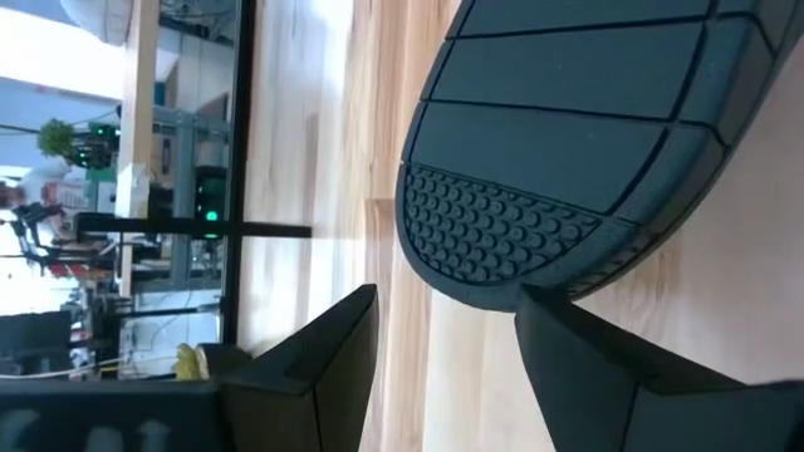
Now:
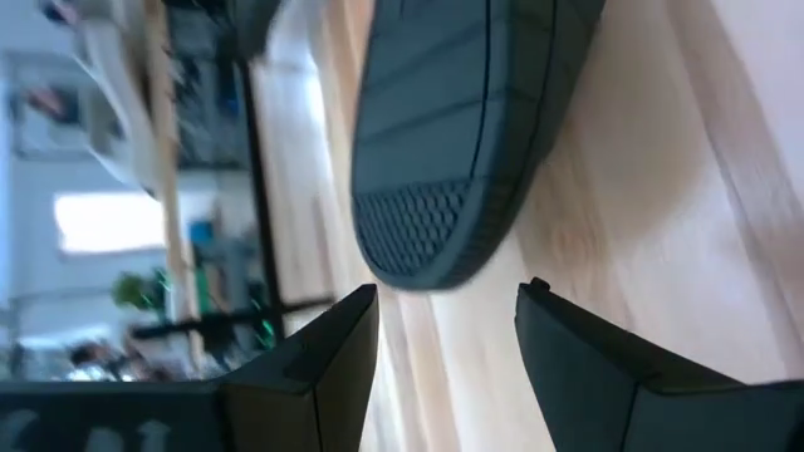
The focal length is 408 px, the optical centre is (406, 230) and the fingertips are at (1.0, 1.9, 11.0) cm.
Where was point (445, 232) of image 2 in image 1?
[539, 260]
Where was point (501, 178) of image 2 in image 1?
[647, 233]
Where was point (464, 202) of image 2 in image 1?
[583, 238]
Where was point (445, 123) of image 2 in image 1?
[589, 129]
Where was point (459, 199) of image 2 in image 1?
[577, 231]
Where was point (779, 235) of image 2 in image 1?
out of view
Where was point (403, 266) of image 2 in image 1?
[458, 271]
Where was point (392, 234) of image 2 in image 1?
[454, 229]
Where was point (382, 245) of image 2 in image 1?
[434, 236]
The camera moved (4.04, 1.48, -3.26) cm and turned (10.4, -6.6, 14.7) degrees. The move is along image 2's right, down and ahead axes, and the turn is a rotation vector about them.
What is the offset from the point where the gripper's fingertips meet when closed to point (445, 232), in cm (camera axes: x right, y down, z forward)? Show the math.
Match in image 1: (539, 260)
Lens distortion: small
Without the rotation = (539, 260) rotated by (-10.4, 6.6, -14.7) degrees = (610, 295)
Disparity in x = 610 - 445 = 165 px
Pixels from centre = 610 - 406 = 204 px
Depth = (focal length * move right - pixels from centre * move ahead) / disparity = (408 * 4.04 - 204 * (-3.26)) / 165 = (1648.32 - (-665.04)) / 165 = 2313.36 / 165 = 14.0 cm
Right of the camera = (x - centre x) * depth / focal length = (445 - 406) * 14.0 / 408 = 1.3 cm
Down from the camera = (y - centre y) * depth / focal length = (232 - 230) * 14.0 / 408 = 0.1 cm
Offset = (right, down, depth) - fingertips = (1.3, 0.1, 14.0) - (1.0, 1.9, 11.0) = (0.3, -1.8, 3.0) cm
Between the fingers? no
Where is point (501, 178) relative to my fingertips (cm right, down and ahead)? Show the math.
Match in image 1: (647, 233)
Lens distortion: small
Without the rotation = (647, 233) rotated by (-10.4, 6.6, -14.7) degrees = (718, 237)
Disparity in x = 718 - 501 = 217 px
Pixels from centre = 718 - 406 = 312 px
Depth = (focal length * move right - pixels from centre * move ahead) / disparity = (408 * 4.04 - 312 * (-3.26)) / 217 = (1648.32 - (-1017.12)) / 217 = 2665.44 / 217 = 12.3 cm
Right of the camera = (x - centre x) * depth / focal length = (501 - 406) * 12.3 / 408 = 2.9 cm
Down from the camera = (y - centre y) * depth / focal length = (178 - 230) * 12.3 / 408 = -1.6 cm
Offset = (right, down, depth) - fingertips = (2.9, -1.6, 12.3) - (1.0, 1.9, 11.0) = (1.9, -3.5, 1.3) cm
Between the fingers? no
